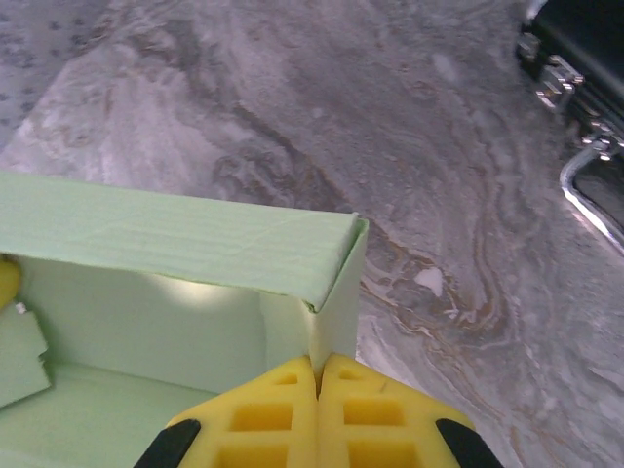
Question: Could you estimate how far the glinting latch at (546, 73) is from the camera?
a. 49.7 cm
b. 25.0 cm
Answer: b

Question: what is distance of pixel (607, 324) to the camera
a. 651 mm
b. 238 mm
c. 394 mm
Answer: b

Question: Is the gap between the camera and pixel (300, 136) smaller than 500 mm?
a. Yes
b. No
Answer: a

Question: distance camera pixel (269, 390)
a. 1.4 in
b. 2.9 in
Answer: b

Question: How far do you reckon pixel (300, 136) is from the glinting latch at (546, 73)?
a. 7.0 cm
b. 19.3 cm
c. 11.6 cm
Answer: b

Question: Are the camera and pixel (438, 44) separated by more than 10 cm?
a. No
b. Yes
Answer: b

